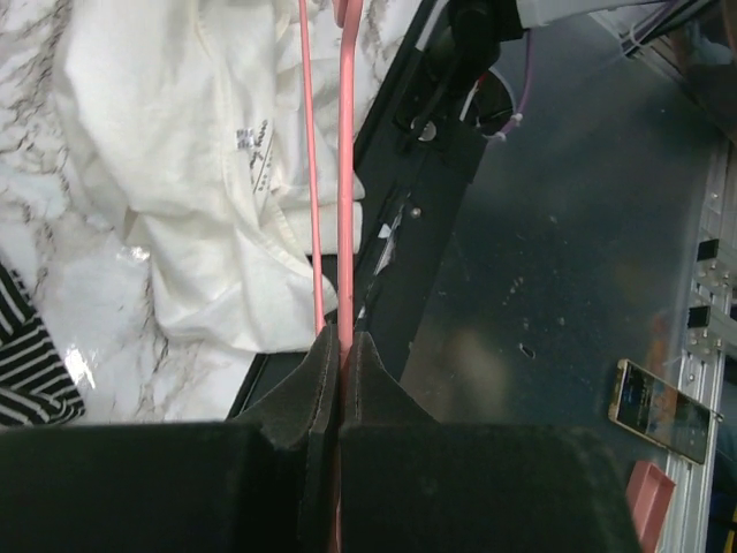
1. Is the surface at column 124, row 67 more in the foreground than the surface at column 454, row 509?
no
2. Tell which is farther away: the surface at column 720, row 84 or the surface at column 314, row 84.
I'd go with the surface at column 720, row 84.
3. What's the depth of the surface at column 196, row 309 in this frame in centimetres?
Looks like 36.0 centimeters.
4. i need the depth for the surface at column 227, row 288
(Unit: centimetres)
Depth: 36.6 centimeters.
